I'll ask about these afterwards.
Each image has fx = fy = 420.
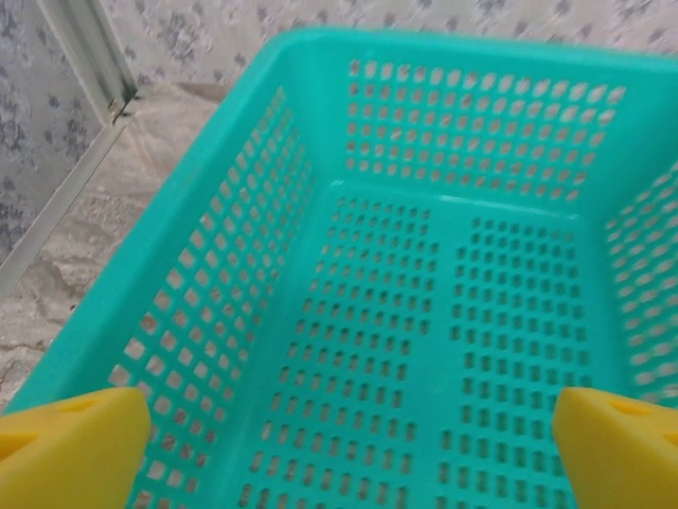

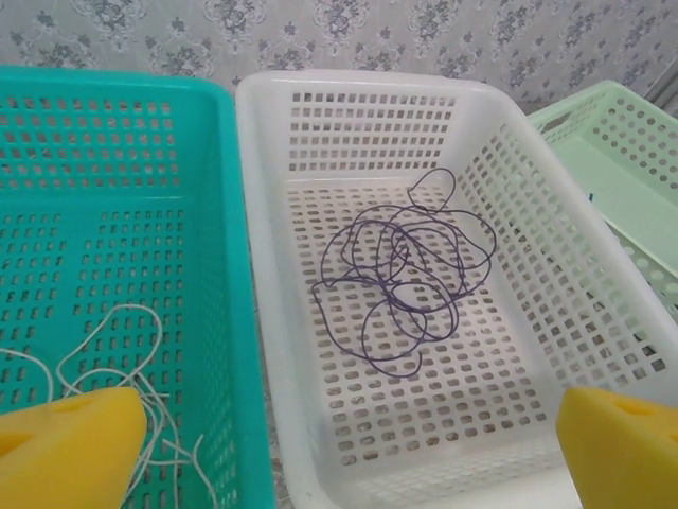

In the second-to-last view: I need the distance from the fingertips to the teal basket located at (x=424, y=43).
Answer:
About 23.2 cm.
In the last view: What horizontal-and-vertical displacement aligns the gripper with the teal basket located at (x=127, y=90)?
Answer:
17.0 cm to the left, 4.9 cm up.
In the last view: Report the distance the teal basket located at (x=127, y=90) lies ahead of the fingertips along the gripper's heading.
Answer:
About 26.8 cm.
